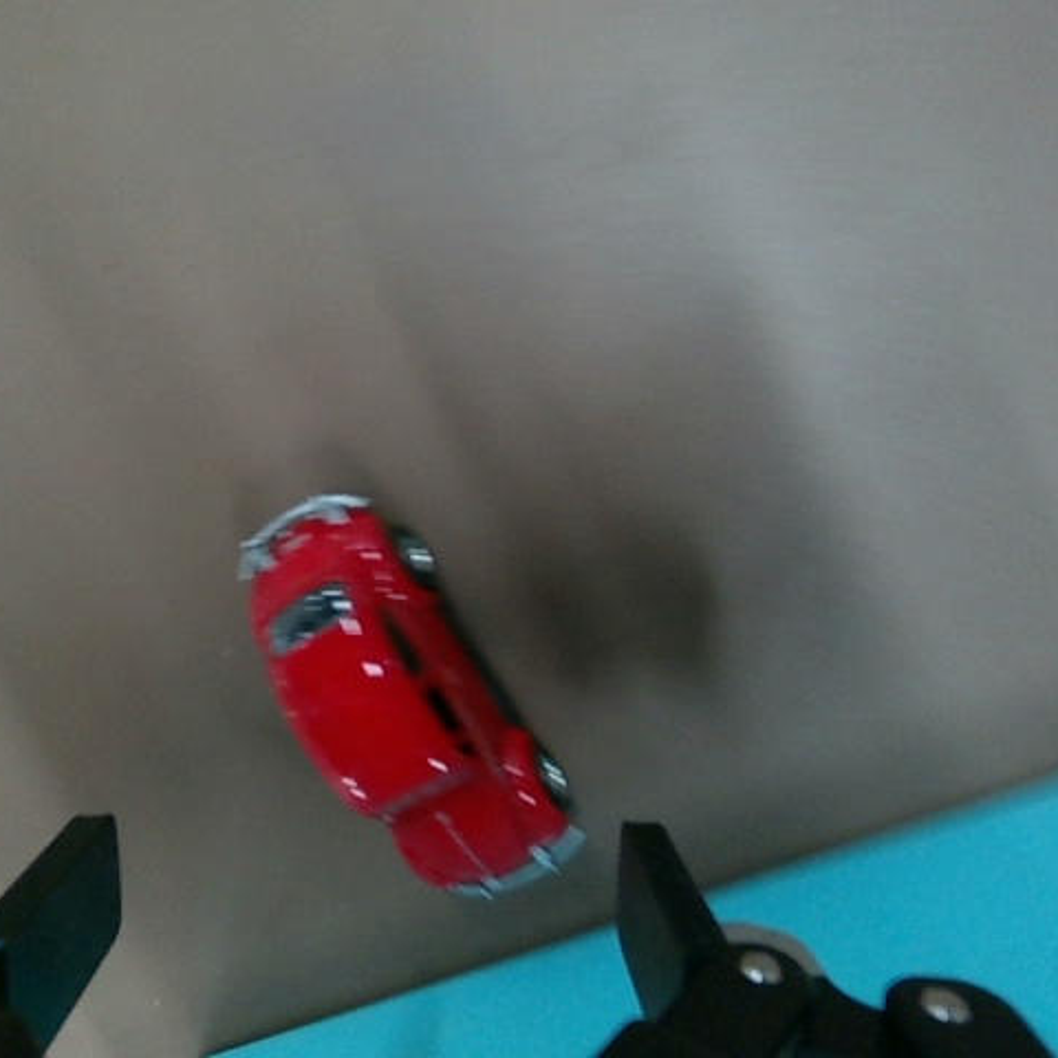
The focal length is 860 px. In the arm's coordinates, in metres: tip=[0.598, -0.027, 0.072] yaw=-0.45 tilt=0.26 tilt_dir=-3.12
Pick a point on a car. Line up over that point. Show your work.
Car: pixel (395, 706)
Going straight down, the gripper lands at: (413, 768)
Gap right in the image ≈ -0.004 m
Gap up in the image ≈ 0.015 m
Image right, in the arm's axes = (cos(yaw), sin(yaw)) = (cos(-0.45), sin(-0.45)) = (0.900, -0.435)
Image up, in the arm's axes = (-sin(yaw), cos(yaw)) = (0.435, 0.900)
Move = gap right * image right + gap up * image up = -0.004 * (0.900, -0.435) + 0.015 * (0.435, 0.900) = (0.003, 0.015) m
Target = tip + move = (0.598, -0.027) + (0.003, 0.015) = (0.601, -0.012) m
Distance to move = sqrt(0.003^2 + 0.015^2) = 0.015 m
Lined up before the move (within 0.02 m)? 0.015 < 0.02, so yes
